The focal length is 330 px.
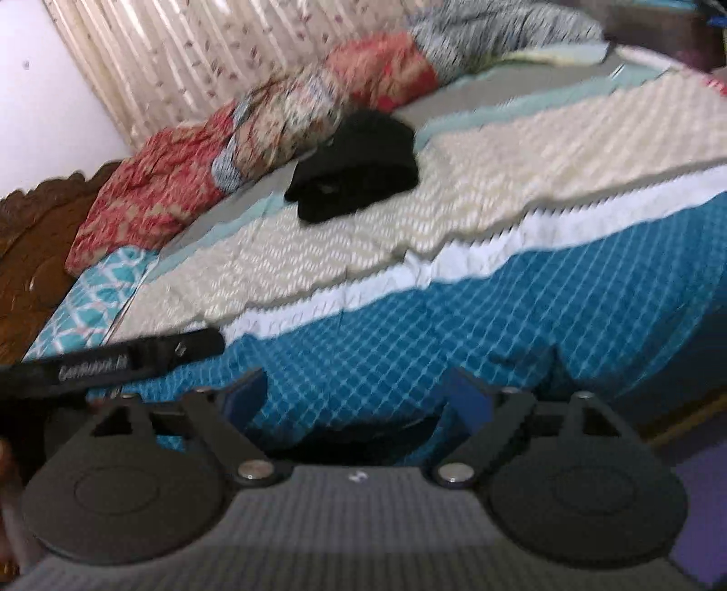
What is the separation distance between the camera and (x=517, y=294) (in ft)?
0.769

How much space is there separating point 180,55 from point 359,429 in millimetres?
1721

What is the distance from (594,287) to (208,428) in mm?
259

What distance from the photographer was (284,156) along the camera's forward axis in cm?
83.8

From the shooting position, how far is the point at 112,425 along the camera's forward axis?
6.8 centimetres

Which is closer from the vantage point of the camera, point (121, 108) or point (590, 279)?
point (590, 279)

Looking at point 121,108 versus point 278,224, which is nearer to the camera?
point 278,224

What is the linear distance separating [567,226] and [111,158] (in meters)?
1.837

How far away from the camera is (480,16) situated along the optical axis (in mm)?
665

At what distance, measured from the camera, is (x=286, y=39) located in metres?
1.153

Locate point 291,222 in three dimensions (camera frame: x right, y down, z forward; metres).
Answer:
(-0.114, -0.124, 0.581)

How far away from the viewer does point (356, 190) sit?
1.549ft

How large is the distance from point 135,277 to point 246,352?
2.507 feet

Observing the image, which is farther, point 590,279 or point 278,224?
point 278,224

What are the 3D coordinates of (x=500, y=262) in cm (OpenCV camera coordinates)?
(12.3, -2.6, 27.2)

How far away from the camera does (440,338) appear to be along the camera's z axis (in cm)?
25.3

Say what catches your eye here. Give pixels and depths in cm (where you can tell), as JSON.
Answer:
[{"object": "pants", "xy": [355, 163], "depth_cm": 45.5}, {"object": "quilt", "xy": [282, 118], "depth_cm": 80.7}, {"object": "carved wooden headboard", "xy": [35, 237]}]

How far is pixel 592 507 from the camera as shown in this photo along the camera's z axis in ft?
0.126
